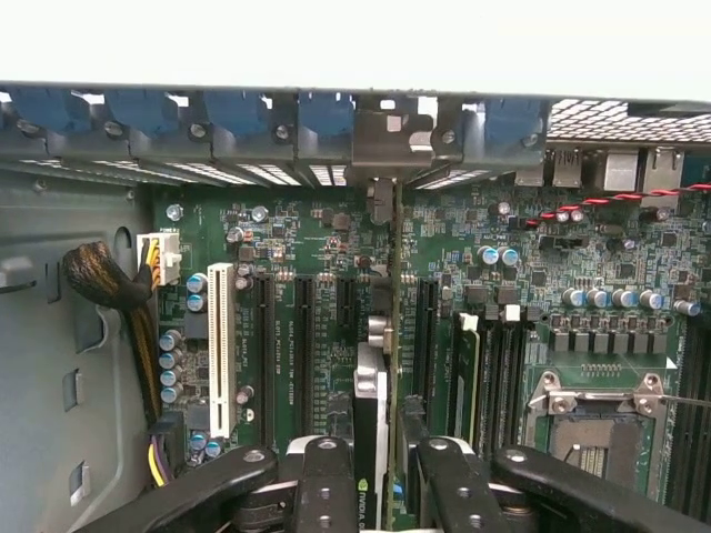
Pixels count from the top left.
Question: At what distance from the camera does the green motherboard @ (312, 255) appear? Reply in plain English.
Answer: That's 223mm.

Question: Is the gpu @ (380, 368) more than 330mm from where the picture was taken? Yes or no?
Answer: No.

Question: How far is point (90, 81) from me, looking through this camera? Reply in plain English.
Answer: 67mm.

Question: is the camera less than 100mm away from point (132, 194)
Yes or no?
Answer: No.

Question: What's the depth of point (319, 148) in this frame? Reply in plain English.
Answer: It's roughly 108mm from the lens.

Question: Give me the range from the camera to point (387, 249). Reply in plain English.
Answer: It's 223mm away.

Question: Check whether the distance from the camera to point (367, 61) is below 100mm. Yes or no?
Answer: Yes.

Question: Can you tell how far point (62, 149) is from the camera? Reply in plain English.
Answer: The camera is 108mm from point (62, 149).

